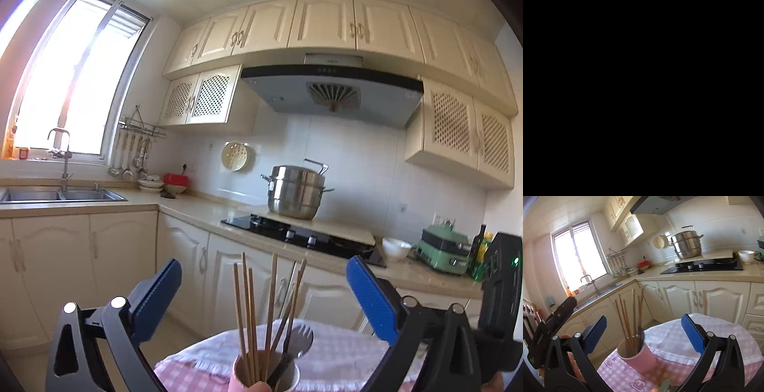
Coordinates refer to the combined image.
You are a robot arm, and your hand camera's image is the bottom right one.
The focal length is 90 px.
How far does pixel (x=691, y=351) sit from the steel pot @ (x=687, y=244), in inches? About 30.5 inches.
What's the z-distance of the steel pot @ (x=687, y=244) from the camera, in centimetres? Maybe 67.8 centimetres.
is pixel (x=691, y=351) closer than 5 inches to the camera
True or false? False.
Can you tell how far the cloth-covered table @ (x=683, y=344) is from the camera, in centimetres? Close to 24.8 centimetres.
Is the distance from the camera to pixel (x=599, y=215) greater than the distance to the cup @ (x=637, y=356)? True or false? True.
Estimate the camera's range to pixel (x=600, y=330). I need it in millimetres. It's about 90 millimetres away.
